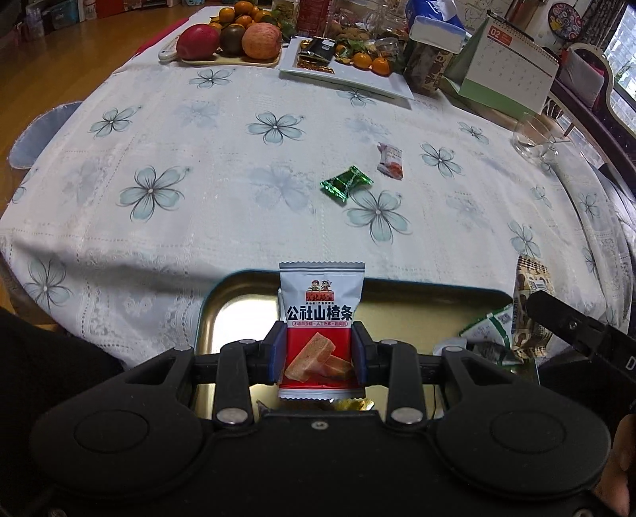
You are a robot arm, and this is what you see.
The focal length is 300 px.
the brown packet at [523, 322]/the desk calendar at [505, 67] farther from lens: the desk calendar
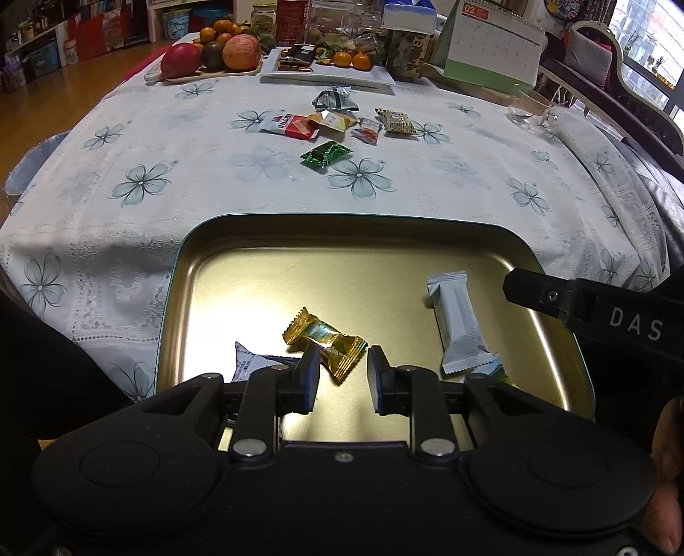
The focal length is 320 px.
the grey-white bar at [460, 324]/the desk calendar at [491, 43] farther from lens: the desk calendar
